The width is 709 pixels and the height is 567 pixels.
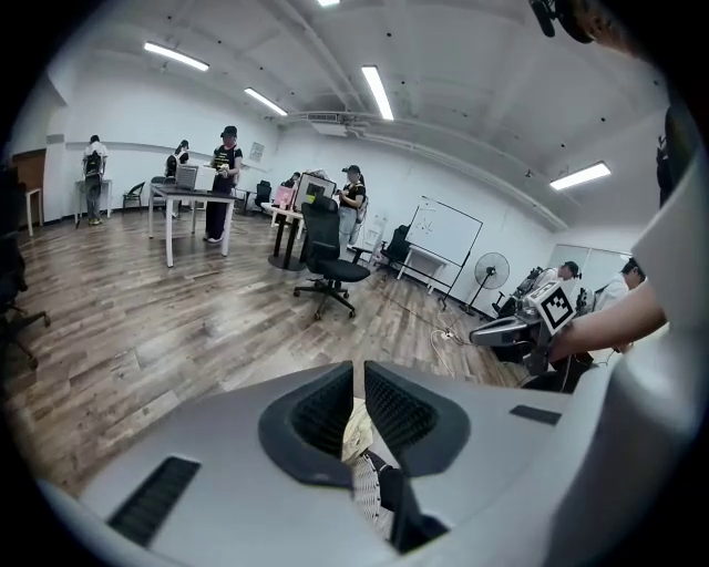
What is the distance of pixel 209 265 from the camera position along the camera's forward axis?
4.902 feet

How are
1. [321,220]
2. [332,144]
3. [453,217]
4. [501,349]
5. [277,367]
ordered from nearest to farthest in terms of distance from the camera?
[501,349] < [277,367] < [321,220] < [453,217] < [332,144]

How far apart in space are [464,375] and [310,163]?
550.4 cm

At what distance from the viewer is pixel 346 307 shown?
180.7 cm

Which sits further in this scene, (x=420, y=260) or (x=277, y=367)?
(x=420, y=260)

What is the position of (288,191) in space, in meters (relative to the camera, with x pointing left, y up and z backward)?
(0.787, 1.097, -1.752)

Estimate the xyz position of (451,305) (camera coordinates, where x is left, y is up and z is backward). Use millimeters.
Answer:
(-2070, -466, -3290)

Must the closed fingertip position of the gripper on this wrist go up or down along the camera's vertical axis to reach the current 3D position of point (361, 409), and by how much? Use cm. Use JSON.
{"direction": "down", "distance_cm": 29.7}

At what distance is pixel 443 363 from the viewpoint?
1.446 metres

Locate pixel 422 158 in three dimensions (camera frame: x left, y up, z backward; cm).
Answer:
(-157.2, 291.3, -320.7)

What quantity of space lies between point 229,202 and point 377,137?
3299 millimetres

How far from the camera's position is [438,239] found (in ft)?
9.263

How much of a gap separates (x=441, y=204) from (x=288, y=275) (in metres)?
2.819

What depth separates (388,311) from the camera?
6.717 ft

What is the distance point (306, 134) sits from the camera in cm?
380.5

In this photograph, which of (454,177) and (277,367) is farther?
(454,177)

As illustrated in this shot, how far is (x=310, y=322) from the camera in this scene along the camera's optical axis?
1.370 m

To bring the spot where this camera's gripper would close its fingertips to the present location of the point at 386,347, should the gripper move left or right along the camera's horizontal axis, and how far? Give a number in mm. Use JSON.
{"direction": "right", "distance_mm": 267}

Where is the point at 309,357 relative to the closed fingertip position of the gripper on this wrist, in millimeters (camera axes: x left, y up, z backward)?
(314, -444, -940)

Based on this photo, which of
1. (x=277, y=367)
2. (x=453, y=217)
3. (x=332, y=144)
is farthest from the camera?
(x=332, y=144)

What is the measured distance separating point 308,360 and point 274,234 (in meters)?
3.207

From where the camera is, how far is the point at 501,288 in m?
3.158

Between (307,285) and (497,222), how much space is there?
13.809 ft

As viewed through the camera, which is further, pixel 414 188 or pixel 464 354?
pixel 414 188

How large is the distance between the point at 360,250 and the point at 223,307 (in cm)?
138.0

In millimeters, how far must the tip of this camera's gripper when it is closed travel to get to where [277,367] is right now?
1014

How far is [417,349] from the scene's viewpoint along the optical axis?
5.015ft
